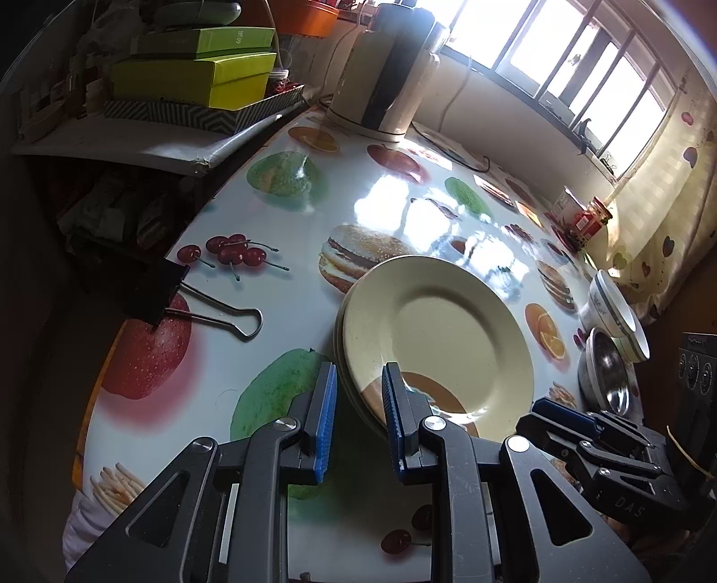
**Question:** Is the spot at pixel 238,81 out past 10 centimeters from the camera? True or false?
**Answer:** True.

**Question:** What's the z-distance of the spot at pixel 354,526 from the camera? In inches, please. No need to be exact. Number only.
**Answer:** 5

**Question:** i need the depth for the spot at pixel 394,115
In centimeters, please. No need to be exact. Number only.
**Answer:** 36

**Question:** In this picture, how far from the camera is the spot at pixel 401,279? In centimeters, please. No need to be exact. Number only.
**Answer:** 19

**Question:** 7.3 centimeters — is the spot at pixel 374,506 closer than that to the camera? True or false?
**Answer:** False.

